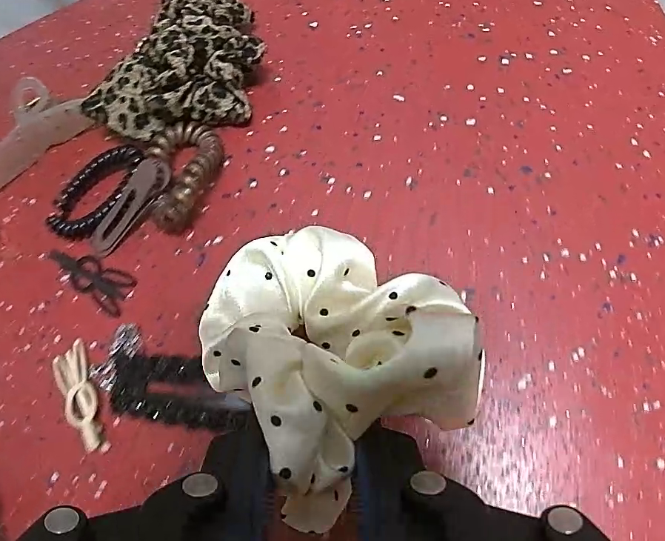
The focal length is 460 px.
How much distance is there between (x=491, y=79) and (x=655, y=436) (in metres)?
0.182

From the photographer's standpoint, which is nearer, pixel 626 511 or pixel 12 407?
pixel 626 511

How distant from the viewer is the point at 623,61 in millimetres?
204

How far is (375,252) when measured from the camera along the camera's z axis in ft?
0.609

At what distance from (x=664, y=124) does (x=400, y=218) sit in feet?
0.521

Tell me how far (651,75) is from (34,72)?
0.440 metres

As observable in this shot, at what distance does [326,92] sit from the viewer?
22.0 centimetres

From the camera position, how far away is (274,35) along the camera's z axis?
9.59 inches

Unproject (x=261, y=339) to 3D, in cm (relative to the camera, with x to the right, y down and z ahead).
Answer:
(-1.6, 1.6, 10.3)

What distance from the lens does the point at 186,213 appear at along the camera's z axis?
191mm

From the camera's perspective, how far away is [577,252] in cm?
17.2

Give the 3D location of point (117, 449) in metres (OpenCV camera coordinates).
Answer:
(-0.093, 0.078, 0.172)

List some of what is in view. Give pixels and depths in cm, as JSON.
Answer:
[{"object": "cream polka-dot scrunchie", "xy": [337, 326], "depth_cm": 11.6}]

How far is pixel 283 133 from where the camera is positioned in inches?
8.46

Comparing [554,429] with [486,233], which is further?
[486,233]

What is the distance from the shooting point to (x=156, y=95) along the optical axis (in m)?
0.198

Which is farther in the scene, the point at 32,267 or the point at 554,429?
the point at 32,267

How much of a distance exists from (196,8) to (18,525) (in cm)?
28.6
